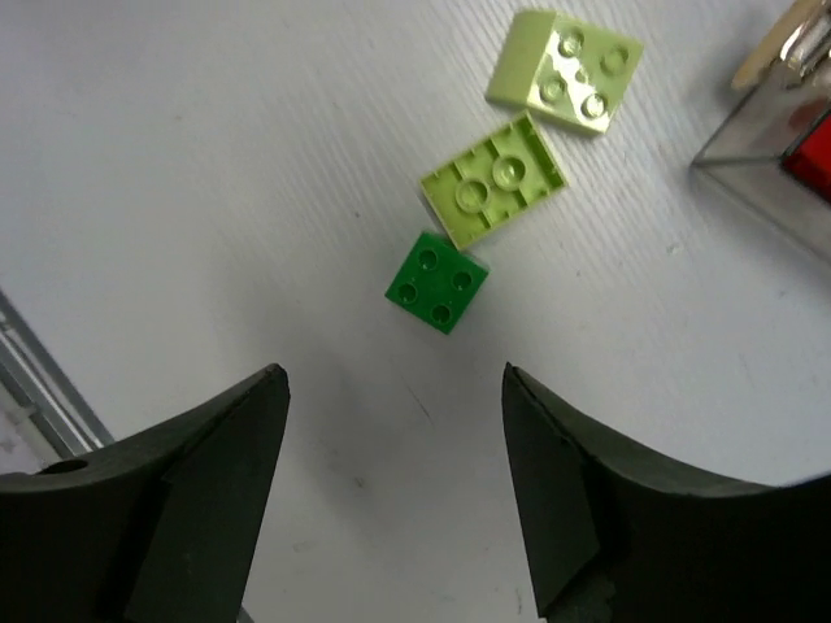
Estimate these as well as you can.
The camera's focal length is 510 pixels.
> Give the distance from the end effector fingertips to the square green brick at <566, 68>.
About 0.124 m.
